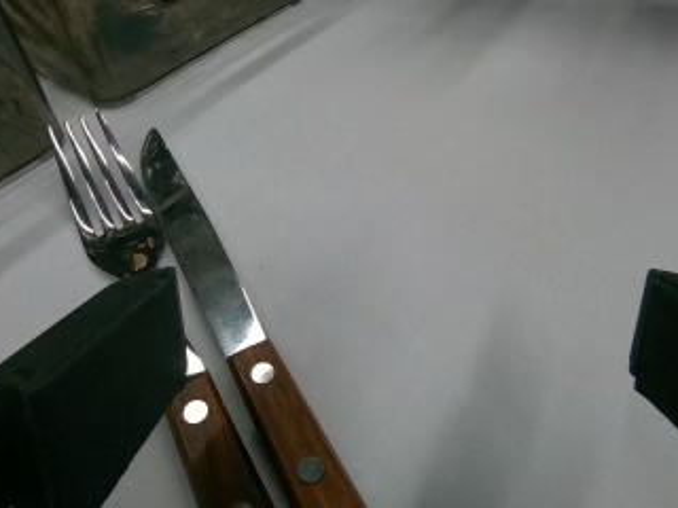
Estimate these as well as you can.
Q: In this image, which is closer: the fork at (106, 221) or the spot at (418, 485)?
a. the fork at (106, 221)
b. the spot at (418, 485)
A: b.
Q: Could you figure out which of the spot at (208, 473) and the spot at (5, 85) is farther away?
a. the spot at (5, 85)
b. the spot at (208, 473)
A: a.
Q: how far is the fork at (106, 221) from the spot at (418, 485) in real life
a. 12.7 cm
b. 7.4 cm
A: a.
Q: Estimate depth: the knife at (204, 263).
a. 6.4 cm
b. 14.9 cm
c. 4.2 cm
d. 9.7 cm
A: b.
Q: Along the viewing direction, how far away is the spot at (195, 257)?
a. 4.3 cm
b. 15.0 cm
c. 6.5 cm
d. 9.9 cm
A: b.
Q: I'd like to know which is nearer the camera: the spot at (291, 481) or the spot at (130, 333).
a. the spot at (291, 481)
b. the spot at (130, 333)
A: b.
